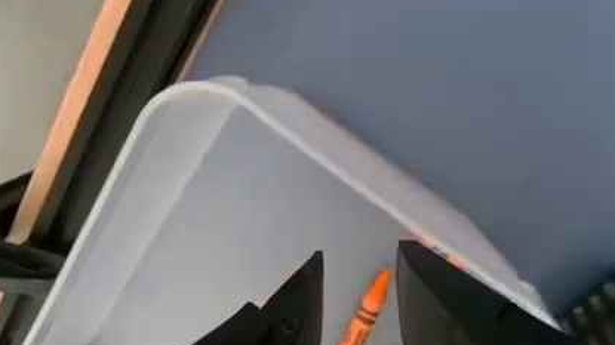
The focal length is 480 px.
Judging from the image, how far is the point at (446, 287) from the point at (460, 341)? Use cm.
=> 1.4 cm
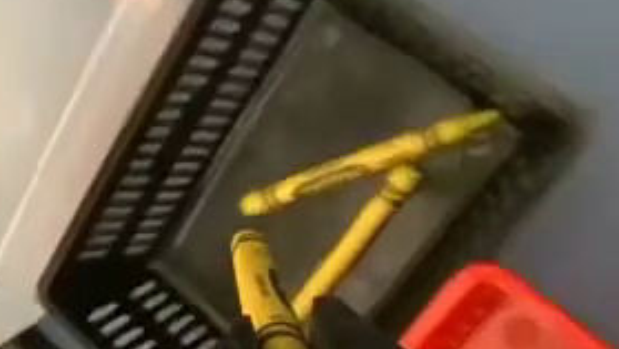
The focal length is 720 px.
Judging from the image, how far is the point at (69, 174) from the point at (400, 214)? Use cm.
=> 11.4 cm
